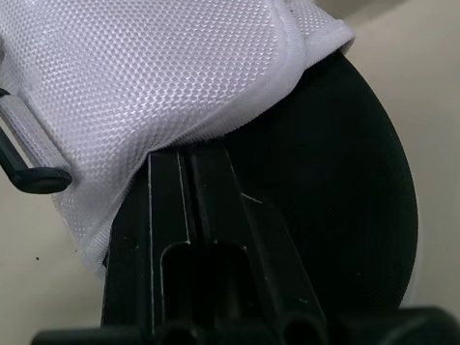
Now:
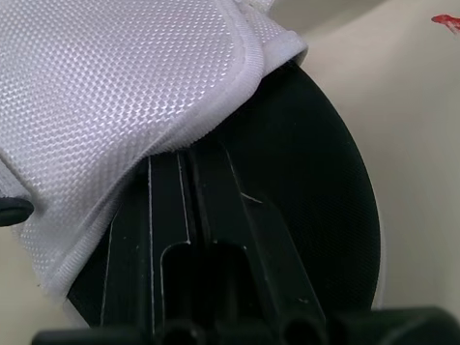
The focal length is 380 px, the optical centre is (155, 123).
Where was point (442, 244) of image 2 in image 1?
out of view
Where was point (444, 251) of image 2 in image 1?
out of view
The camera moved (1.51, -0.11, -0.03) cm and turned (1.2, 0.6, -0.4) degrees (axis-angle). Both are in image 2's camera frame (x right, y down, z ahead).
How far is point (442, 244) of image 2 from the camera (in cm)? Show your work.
Match in image 1: out of view, so can't triangulate
Depth by eye ≈ 12.1 cm
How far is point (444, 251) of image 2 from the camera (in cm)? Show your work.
Match in image 1: out of view, so can't triangulate
Depth by eye ≈ 12.1 cm
